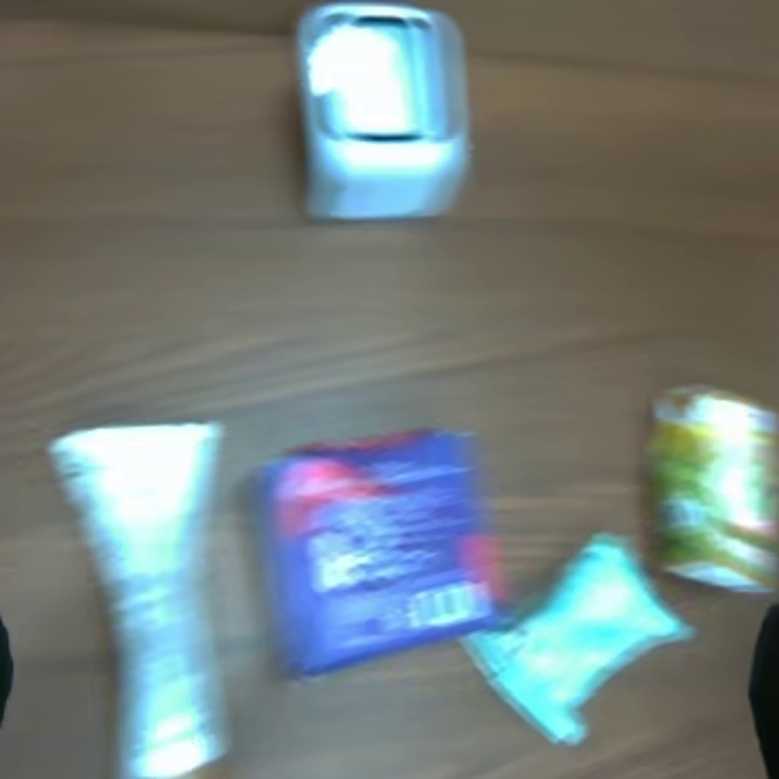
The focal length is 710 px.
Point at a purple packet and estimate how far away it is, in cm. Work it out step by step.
Location: (377, 534)
Edges: (360, 441), (397, 649)
Apparent size = √((397 − 360)² + (649 − 441)²) = 211 px
Actual size ≈ 11.8 cm
Depth = focal length × actual size ÷ apparent size = 710 × 11.8 ÷ 211 = 39.7 cm
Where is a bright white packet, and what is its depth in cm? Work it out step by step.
Location: (547, 660)
Edges: (507, 701), (649, 589)
Apparent size = √((649 − 507)² + (701 − 589)²) = 181 px
Actual size ≈ 11.9 cm
Depth = focal length × actual size ÷ apparent size = 710 × 11.9 ÷ 181 = 46.7 cm
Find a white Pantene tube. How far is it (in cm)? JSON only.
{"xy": [135, 468], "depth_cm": 40.1}
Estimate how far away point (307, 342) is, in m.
0.489
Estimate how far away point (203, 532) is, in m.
0.436
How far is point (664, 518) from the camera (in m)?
0.501
